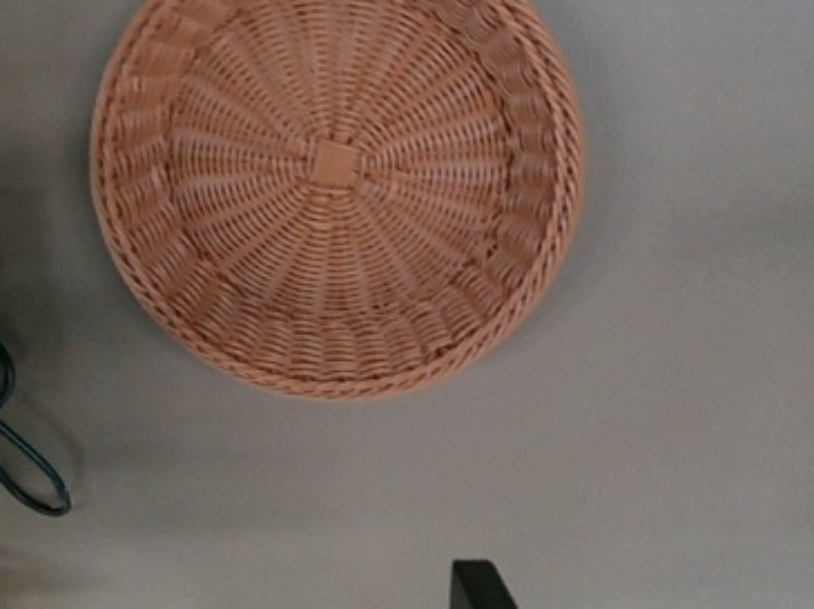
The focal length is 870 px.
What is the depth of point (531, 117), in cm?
51.1
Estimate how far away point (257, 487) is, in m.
0.656
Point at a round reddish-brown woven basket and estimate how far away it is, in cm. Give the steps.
Pixel: (337, 130)
Opposite edges: (92, 156), (583, 156)
Size in pixels = 583 − 92 = 491 px
True size ≈ 28.8 cm
Depth = focal length × true size / size in pixels = 870 × 28.8 / 491 = 51.0 cm
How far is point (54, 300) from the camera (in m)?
0.613
